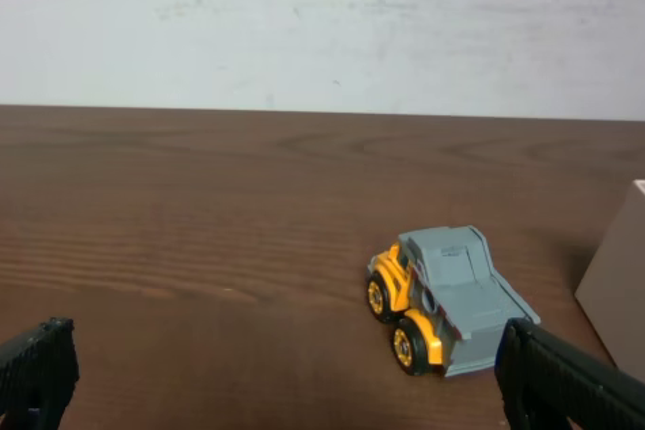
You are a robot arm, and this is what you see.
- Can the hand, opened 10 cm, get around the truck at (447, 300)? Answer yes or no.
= Yes
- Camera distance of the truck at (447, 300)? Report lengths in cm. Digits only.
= 24.3
